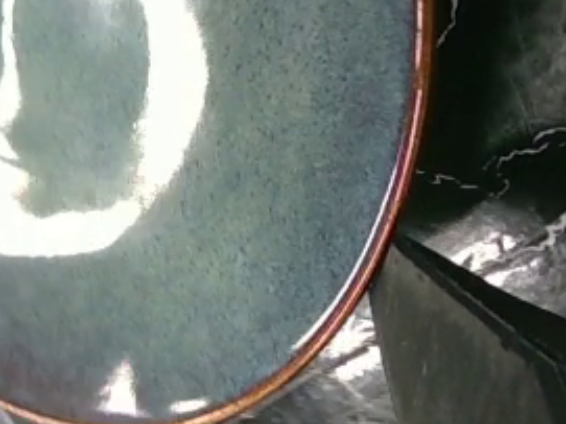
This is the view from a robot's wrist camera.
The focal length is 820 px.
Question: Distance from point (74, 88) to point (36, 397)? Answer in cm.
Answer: 8.2

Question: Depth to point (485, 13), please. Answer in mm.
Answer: 138

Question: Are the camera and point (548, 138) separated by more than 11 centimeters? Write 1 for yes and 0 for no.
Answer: 1

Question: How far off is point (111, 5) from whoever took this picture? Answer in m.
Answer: 0.176

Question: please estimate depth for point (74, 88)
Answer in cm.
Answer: 19.3

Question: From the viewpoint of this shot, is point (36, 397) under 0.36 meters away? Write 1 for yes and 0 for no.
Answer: 1

